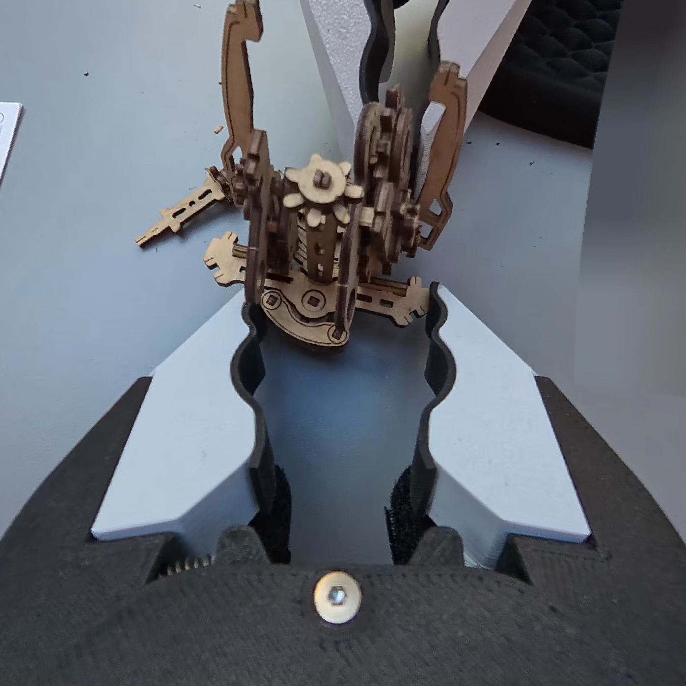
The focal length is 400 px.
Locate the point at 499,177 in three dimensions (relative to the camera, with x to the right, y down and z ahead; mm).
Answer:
(73, -77, 177)

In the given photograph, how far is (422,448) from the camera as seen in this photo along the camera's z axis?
75mm

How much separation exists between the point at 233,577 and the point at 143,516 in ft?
0.07

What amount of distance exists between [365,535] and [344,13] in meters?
0.16

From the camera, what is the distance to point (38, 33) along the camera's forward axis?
184 millimetres

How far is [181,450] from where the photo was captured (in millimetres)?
76

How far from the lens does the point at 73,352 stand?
0.15 m

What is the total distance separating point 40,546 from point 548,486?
0.08 meters

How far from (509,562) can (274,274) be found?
9.6 cm

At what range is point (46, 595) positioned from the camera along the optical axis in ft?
0.19

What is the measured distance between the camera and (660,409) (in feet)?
0.50

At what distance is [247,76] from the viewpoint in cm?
9.8

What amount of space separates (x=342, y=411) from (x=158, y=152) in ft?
0.45

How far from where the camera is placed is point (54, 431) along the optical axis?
5.53 inches

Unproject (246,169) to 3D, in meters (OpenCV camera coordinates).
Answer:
(-0.025, -0.045, 0.100)

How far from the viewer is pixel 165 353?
0.490ft

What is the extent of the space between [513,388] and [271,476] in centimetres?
5.5

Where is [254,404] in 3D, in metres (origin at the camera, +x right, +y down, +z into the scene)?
(-0.019, 0.013, 0.085)
